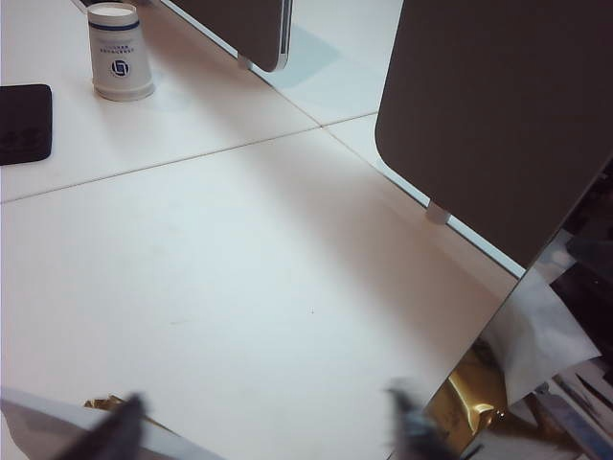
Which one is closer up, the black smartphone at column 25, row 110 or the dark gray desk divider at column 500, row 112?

The dark gray desk divider

